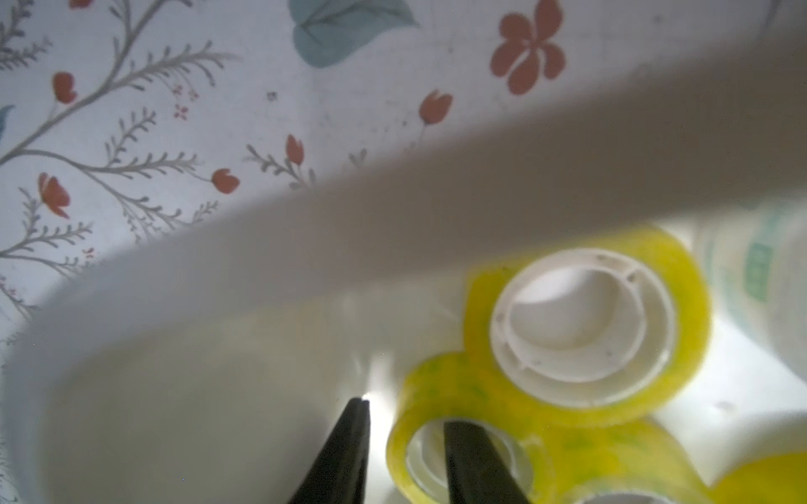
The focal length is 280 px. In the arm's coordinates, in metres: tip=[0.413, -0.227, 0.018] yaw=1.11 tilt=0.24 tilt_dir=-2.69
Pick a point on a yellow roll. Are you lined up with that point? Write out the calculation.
Yellow roll: pixel (660, 256)
Spot straight below the gripper: (403, 411)
Offset right in the picture ≈ 0.053 m
Offset up in the picture ≈ 0.060 m
Picture right, in the arm's axes = (cos(yaw), sin(yaw)) = (cos(1.11), sin(1.11)) = (0.445, 0.896)
Picture up, in the arm's axes = (-sin(yaw), cos(yaw)) = (-0.896, 0.445)
Move = offset right * picture right + offset up * picture up = 0.053 * (0.445, 0.896) + 0.060 * (-0.896, 0.445) = (-0.030, 0.074) m
Target = tip + move = (0.413, -0.227) + (-0.030, 0.074) = (0.383, -0.153) m
Length of the move = sqrt((-0.030)^2 + 0.074^2) = 0.080 m
Lined up (within 0.02 m)? 0.080 >= 0.02, so no
